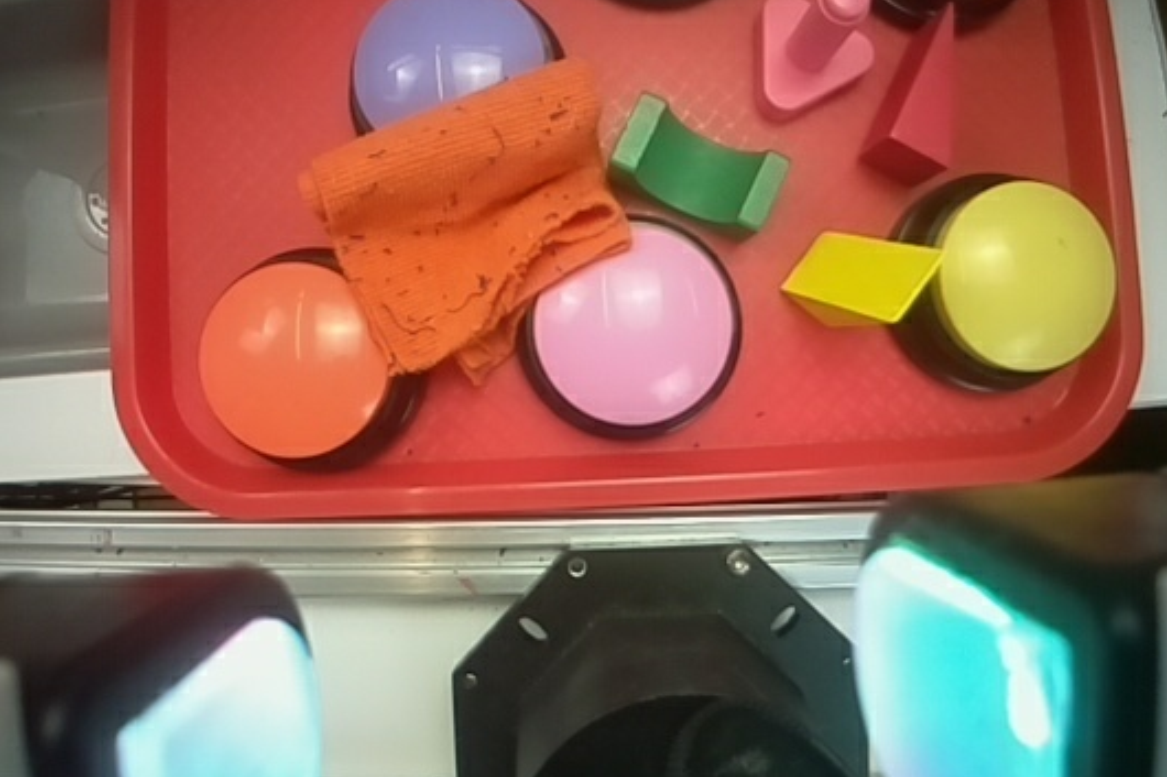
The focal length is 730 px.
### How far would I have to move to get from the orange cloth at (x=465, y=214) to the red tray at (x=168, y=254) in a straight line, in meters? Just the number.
0.130

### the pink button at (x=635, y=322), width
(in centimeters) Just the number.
8.0

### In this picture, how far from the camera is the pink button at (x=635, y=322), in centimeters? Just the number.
25.8

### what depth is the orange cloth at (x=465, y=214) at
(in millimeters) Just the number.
262

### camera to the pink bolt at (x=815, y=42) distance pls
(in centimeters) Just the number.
26.1

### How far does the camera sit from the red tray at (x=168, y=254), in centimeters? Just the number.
28.9

